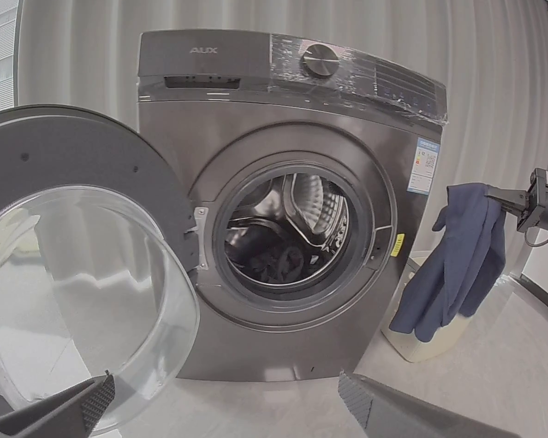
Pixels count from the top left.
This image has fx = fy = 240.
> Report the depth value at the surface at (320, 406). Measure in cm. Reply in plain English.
The distance from the camera to the surface at (320, 406) is 57.7 cm.
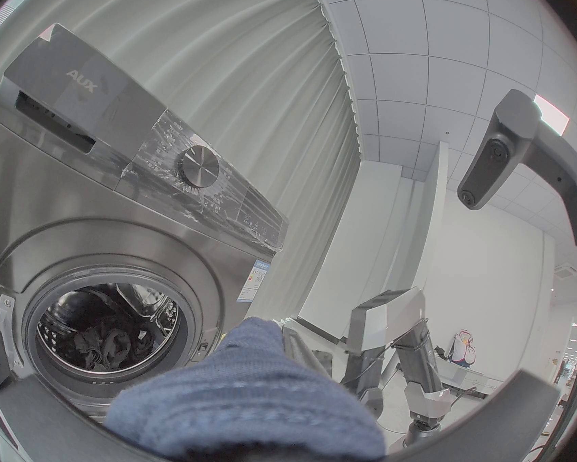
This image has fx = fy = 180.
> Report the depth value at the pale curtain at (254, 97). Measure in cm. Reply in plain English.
The distance from the camera to the pale curtain at (254, 97) is 84.2 cm.
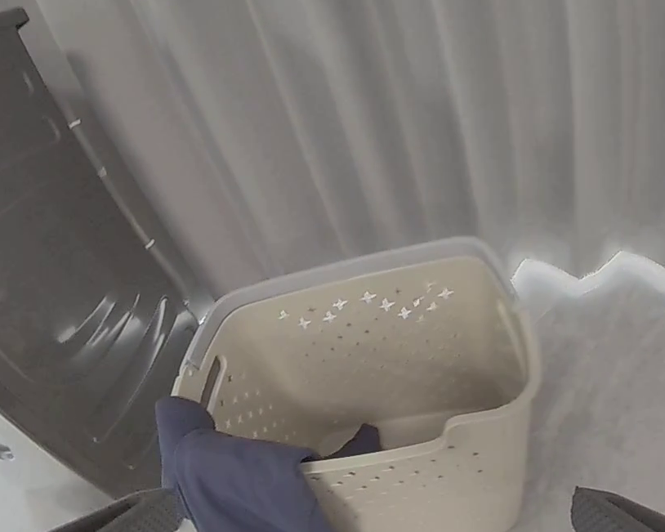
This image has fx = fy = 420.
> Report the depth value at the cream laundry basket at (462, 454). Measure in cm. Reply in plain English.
The distance from the camera to the cream laundry basket at (462, 454) is 34.7 cm.
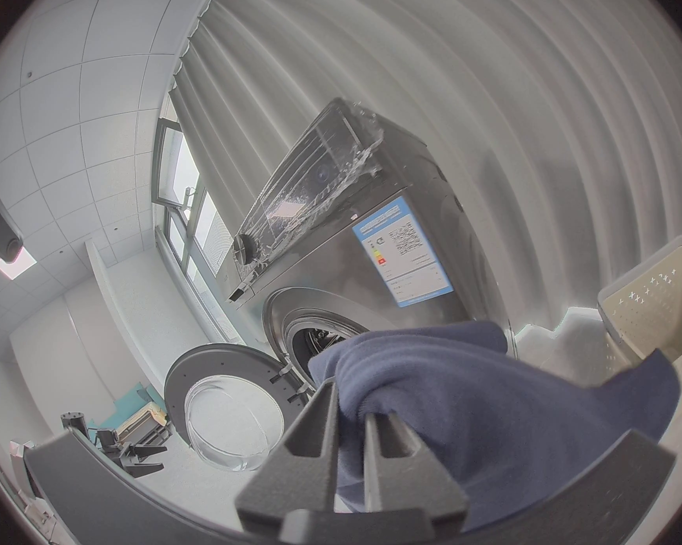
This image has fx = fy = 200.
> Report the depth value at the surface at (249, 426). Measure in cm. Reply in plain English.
The distance from the camera to the surface at (249, 426) is 45.1 cm.
